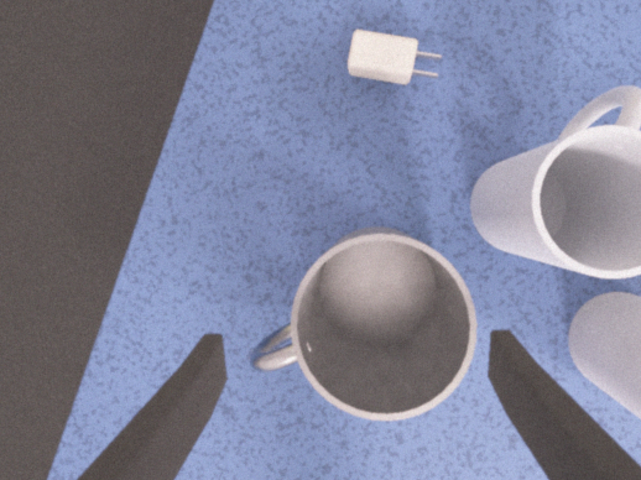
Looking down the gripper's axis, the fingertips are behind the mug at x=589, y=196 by twelve centimetres.
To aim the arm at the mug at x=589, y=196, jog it fourteen centimetres right and three centimetres up.
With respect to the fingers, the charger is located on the right.
